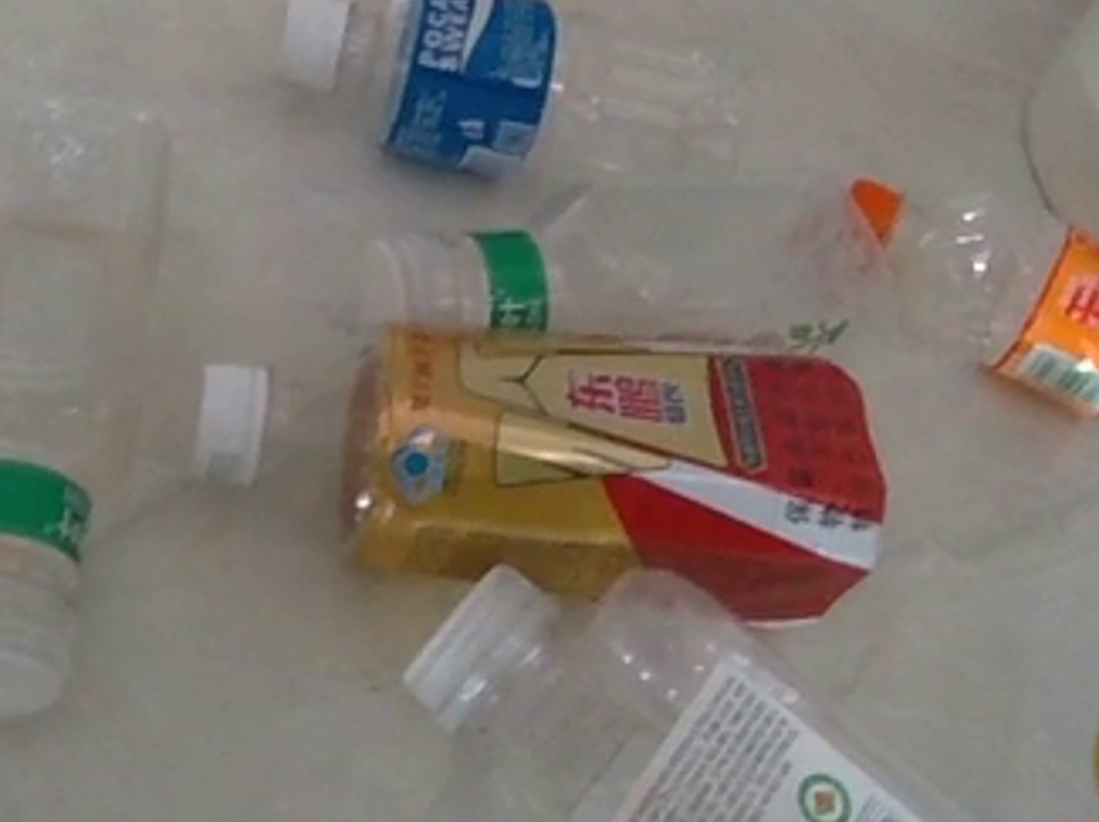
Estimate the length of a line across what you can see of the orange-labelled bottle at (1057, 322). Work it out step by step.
Physical size ≈ 5.6 cm
Opposite edges: (1028, 388), (1095, 240)
Size in the image = √((1095 − 1028)² + (388 − 240)²) = 162 px
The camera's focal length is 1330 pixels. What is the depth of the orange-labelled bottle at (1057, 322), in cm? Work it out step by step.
Depth = focal length × physical size / size in the image = 1330 × 5.6 / 162 = 46.0 cm
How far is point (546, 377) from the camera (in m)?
0.344
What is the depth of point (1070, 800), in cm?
37.8
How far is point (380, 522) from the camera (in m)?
0.330
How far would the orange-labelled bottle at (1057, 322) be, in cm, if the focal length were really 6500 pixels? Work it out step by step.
Depth = focal length × physical size / size in the image = 6500 × 5.6 / 162 = 224.7 cm
